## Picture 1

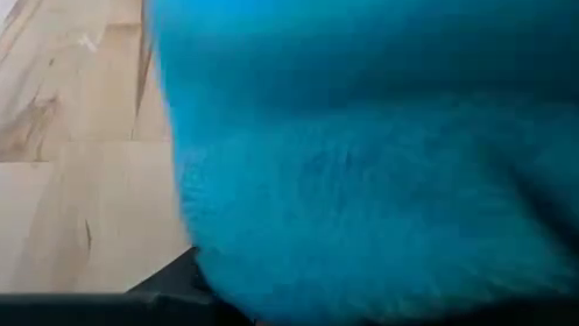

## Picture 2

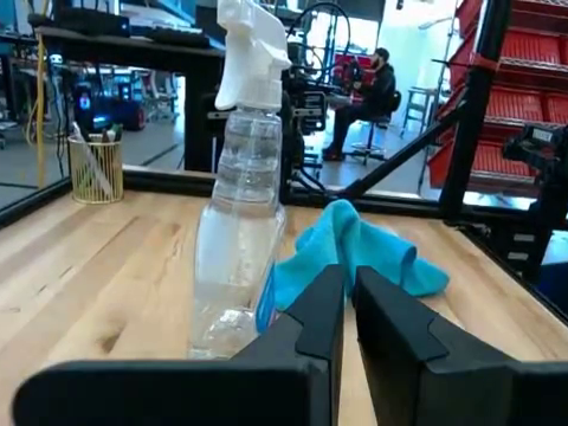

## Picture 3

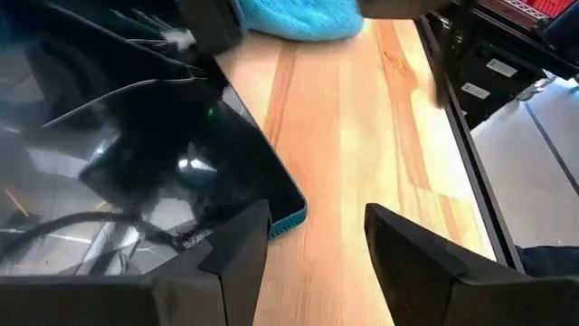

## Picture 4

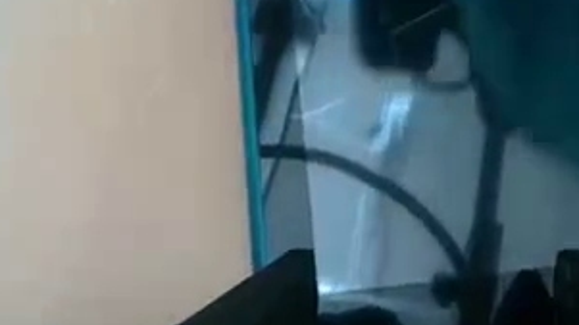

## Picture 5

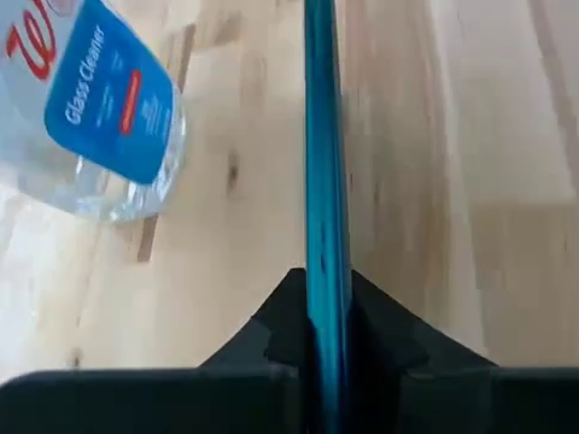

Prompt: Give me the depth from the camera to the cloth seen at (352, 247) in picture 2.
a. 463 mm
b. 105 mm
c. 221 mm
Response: a

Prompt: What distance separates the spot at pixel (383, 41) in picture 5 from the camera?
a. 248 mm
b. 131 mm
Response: a

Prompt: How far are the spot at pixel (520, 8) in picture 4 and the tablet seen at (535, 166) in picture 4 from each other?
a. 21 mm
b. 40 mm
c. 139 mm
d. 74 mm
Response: b

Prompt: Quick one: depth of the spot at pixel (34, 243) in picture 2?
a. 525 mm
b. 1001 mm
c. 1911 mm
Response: a

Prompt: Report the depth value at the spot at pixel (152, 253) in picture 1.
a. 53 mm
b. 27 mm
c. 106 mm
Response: c

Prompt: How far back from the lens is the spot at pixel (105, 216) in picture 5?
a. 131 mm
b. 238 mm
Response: b

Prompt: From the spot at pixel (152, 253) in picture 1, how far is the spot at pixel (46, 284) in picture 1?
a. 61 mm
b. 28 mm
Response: b

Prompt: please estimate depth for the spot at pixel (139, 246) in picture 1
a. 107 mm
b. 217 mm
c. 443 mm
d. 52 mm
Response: a

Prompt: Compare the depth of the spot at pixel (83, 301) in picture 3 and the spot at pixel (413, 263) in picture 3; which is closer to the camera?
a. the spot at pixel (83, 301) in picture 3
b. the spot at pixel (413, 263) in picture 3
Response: a

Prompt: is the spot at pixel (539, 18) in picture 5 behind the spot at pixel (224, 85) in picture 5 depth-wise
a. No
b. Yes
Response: a

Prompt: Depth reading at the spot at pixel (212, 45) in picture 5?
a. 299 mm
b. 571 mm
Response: a

